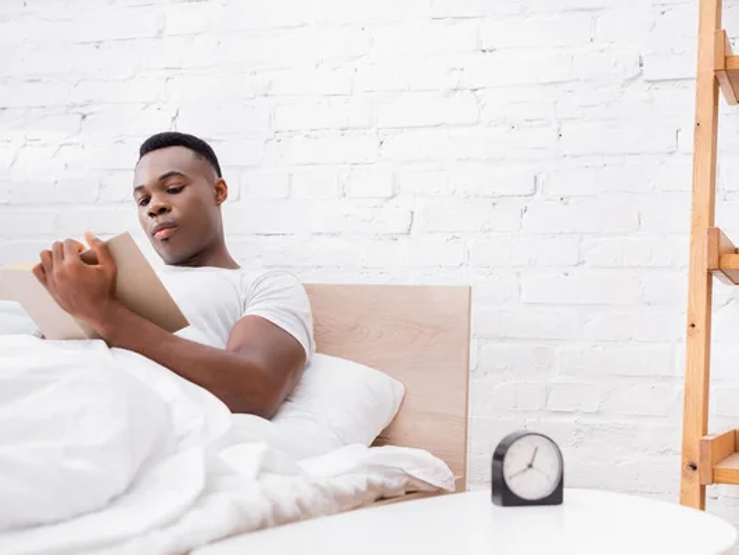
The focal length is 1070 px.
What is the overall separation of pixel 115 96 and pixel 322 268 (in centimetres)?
65

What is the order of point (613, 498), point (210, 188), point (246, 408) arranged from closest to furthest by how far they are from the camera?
point (613, 498) < point (246, 408) < point (210, 188)

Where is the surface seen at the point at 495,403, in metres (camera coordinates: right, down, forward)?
(0.26, 0.25, 2.16)

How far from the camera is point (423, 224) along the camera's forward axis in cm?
222

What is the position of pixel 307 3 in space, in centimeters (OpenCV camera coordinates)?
(-14, -60, 232)

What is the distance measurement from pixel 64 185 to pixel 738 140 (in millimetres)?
1486

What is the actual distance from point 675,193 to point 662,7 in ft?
1.21

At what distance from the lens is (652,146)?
208cm

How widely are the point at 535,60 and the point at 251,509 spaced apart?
1326 mm

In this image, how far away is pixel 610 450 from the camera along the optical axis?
6.83ft

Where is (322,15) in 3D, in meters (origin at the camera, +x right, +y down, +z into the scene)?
(-0.10, -0.57, 2.31)

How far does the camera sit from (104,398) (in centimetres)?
116

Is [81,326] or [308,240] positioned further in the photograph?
[308,240]

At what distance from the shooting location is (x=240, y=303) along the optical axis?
190cm

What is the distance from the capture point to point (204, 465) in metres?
1.19

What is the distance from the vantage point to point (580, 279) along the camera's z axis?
211 centimetres

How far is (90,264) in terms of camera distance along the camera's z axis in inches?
64.2

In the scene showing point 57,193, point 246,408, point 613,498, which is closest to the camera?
point 613,498

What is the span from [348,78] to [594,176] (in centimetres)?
57

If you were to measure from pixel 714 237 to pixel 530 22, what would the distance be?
673 mm

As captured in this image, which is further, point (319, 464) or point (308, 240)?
point (308, 240)

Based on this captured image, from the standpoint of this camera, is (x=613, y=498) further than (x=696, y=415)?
No

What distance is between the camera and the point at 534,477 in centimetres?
125
